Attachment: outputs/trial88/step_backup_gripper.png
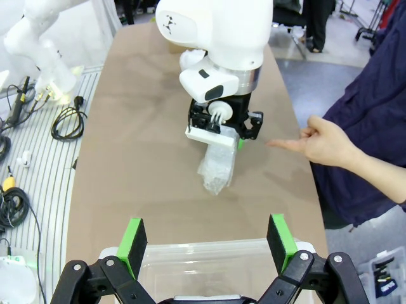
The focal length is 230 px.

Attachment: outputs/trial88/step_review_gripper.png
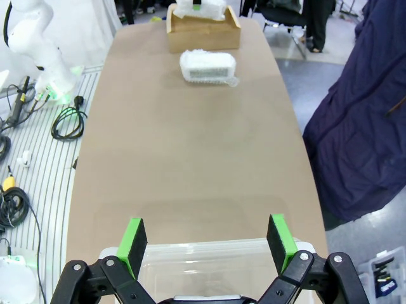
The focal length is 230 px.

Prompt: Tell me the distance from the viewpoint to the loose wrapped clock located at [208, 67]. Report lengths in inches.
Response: 23.7

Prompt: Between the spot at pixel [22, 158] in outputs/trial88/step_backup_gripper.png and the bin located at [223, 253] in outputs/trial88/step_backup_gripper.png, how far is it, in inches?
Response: 30.3

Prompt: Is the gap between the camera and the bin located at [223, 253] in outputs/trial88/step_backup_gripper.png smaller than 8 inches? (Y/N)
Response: N.

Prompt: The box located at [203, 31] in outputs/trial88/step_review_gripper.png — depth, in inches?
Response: 26.5

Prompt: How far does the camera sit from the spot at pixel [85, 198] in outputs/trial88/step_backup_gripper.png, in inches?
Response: 19.9

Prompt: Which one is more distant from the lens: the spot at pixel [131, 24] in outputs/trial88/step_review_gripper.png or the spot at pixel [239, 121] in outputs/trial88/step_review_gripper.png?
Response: spot at pixel [131, 24] in outputs/trial88/step_review_gripper.png

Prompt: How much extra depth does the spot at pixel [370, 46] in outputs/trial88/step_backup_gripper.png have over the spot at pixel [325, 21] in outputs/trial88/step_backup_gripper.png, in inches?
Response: 18.7

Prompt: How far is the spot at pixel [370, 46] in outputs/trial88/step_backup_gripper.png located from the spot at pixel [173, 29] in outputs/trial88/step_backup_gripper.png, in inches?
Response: 134.2

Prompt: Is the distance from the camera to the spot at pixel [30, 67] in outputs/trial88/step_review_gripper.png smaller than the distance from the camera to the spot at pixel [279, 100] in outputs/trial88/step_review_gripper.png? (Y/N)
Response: N.

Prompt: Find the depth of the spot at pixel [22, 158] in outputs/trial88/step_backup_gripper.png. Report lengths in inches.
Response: 26.4

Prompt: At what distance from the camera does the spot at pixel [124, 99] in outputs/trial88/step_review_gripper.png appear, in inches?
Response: 25.5

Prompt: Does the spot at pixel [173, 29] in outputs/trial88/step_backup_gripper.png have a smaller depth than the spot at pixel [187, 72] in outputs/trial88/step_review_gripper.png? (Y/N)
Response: Y.

